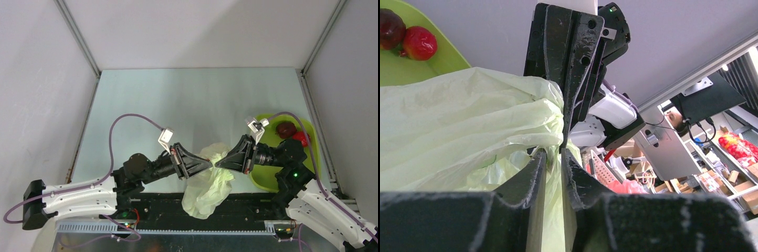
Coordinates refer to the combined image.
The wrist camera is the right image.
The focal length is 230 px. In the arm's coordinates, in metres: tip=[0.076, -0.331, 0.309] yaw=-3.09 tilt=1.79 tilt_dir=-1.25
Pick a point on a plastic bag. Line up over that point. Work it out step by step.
Plastic bag: at (437, 131)
Going straight down, the gripper lands at: (552, 155)
Offset right in the image ≈ -0.059 m
Offset up in the image ≈ 0.027 m
Image right, in the arm's axes = (cos(yaw), sin(yaw)) = (cos(-3.09), sin(-3.09)) = (-0.999, -0.052)
Image up, in the arm's axes = (-sin(yaw), cos(yaw)) = (0.052, -0.999)
Move = offset right * image right + offset up * image up = -0.059 * (-0.999, -0.052) + 0.027 * (0.052, -0.999) = (0.060, -0.024) m
Goal = tip + move = (0.076, -0.331) + (0.060, -0.024) = (0.136, -0.355) m
Length of the move = sqrt(0.060^2 + (-0.024)^2) = 0.065 m
Already lined up (within 0.02 m)? 0.065 >= 0.02, so no
